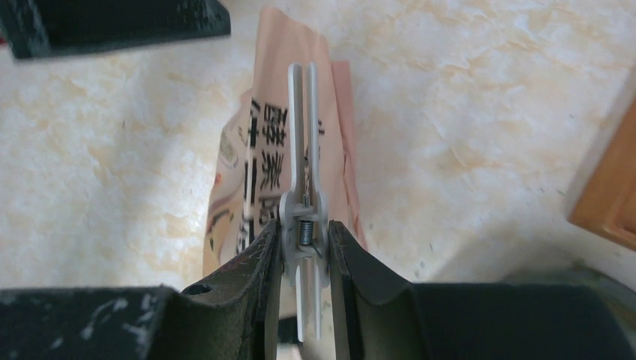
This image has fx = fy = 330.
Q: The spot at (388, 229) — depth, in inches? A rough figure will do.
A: Around 13 in.
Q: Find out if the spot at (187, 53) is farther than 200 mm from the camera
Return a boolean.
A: true
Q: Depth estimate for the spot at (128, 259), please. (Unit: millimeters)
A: It's 377 mm away.
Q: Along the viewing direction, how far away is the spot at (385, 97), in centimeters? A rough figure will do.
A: 33 cm.
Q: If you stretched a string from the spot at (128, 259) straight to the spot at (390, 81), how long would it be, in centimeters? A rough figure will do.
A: Straight line: 36 cm.
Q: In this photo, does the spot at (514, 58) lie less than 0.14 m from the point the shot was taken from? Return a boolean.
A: false
